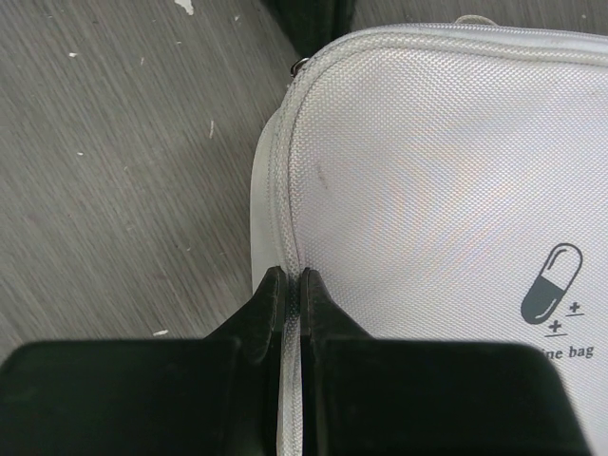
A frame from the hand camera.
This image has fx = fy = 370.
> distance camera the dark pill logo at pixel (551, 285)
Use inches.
7.0 in.
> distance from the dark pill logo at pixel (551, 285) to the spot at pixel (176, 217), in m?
0.198 m.
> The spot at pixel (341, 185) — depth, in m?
0.140 m.
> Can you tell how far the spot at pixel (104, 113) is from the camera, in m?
0.196 m.
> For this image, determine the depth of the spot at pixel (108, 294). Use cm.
21.3 cm.
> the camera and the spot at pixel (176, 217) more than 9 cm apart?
Yes.
